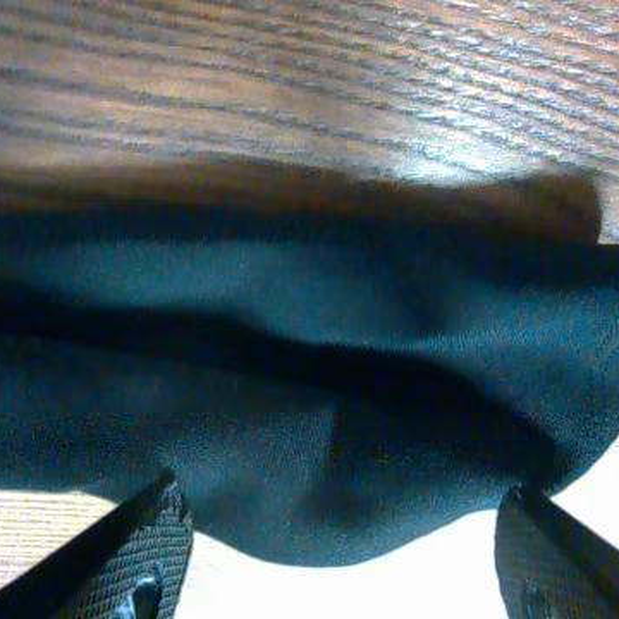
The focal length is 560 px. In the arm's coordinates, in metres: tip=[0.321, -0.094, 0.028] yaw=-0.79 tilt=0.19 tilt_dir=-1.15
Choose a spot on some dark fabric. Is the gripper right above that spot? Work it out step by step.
Dark fabric: pixel (365, 370)
Where the gripper would land: (329, 458)
Gap right in the picture ~ 0.008 m
Gap up in the picture ~ 0.011 m
Picture right, in the arm's axes = (cos(yaw), sin(yaw)) = (cos(-0.79), sin(-0.79)) = (0.704, -0.710)
Picture up, in the arm's axes = (-sin(yaw), cos(yaw)) = (0.710, 0.704)
Move = gap right * picture right + gap up * picture up = 0.008 * (0.704, -0.710) + 0.011 * (0.710, 0.704) = (0.013, 0.002) m
New position = tip + move = (0.321, -0.094) + (0.013, 0.002) = (0.334, -0.092) m
Length of the move = sqrt(0.013**2 + 0.002**2) = 0.013 m
Lined up (within 0.02 m)? 0.013 < 0.02, so yes
